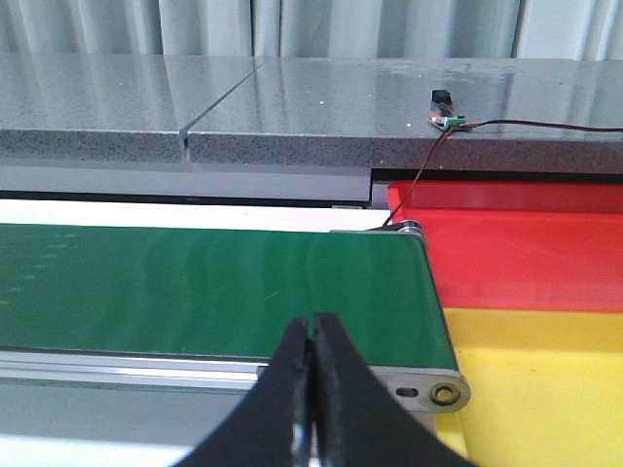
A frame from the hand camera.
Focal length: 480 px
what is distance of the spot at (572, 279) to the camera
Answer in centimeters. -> 45.6 centimeters
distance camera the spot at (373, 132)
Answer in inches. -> 22.0 inches
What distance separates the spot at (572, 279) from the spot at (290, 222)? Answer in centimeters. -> 29.6 centimeters
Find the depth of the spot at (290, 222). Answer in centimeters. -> 56.5 centimeters
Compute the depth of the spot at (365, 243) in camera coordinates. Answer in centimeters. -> 37.6 centimeters
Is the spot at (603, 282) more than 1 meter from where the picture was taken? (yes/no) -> no
